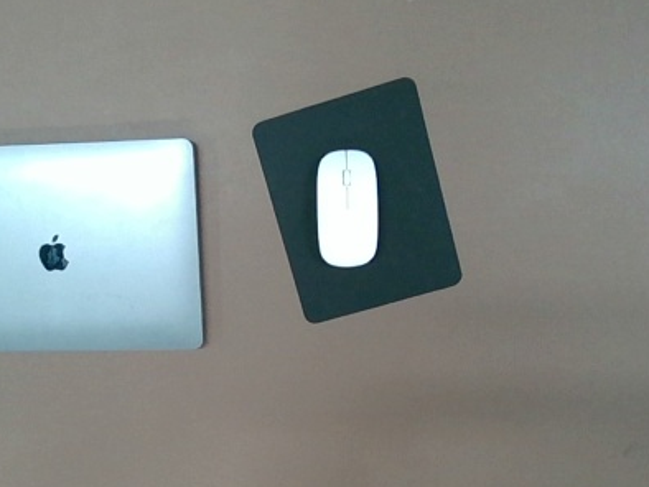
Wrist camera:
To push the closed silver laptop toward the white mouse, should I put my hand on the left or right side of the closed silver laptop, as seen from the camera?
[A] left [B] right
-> A
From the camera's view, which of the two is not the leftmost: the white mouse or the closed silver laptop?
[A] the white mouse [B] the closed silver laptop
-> A
